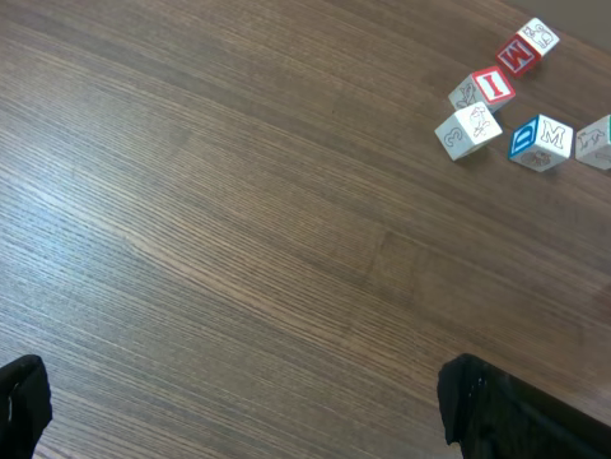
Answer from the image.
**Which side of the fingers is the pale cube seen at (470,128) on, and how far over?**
Approximately 16.6 cm right.

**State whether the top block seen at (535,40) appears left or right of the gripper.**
Right.

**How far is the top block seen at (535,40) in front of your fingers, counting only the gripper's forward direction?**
Roughly 31.5 cm ahead of the tips.

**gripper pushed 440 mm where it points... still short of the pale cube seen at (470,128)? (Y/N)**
N

